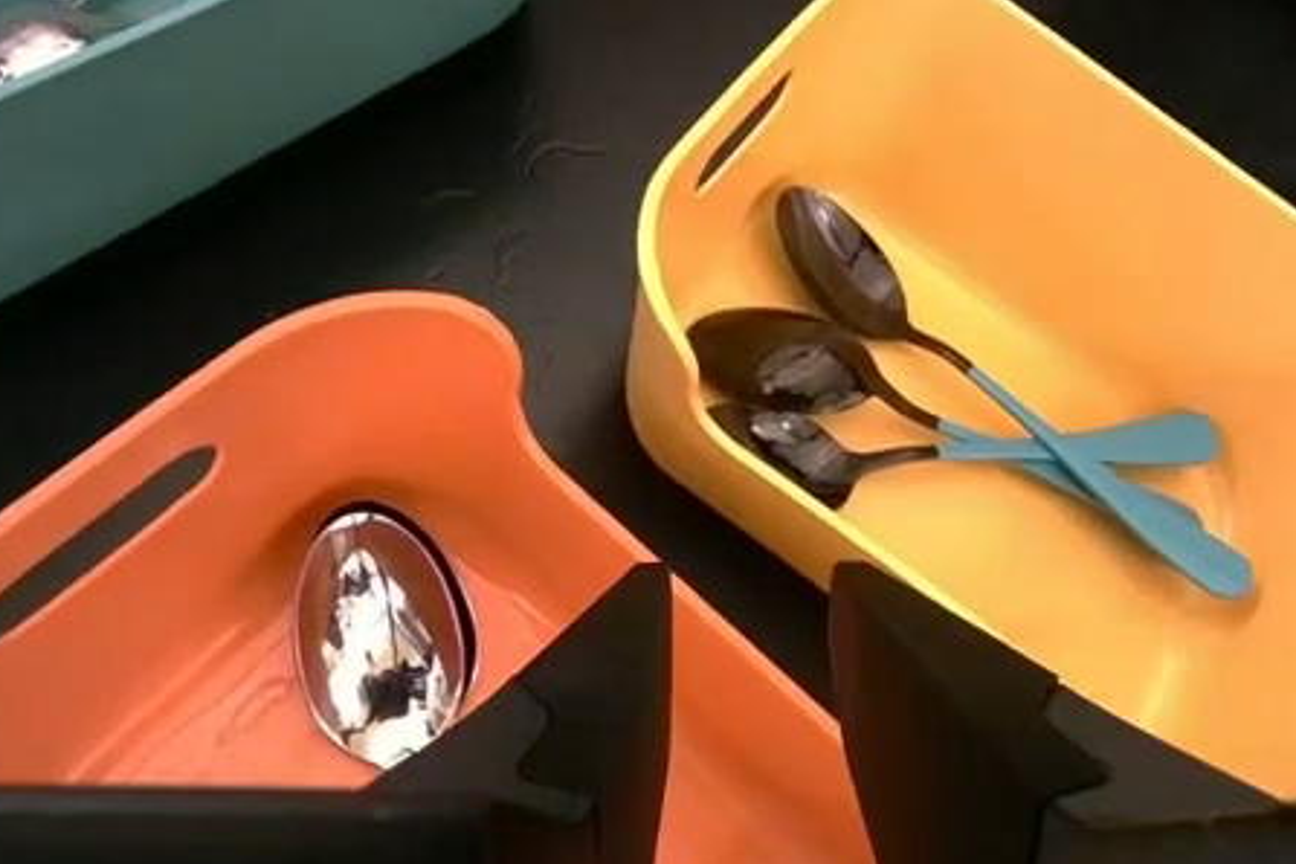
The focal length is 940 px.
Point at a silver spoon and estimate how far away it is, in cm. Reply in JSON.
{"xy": [384, 630], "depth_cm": 19.6}
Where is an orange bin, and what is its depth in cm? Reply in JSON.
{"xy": [134, 691], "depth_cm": 19.0}
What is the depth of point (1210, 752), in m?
0.238
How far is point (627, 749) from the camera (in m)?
0.067
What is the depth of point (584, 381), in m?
0.260
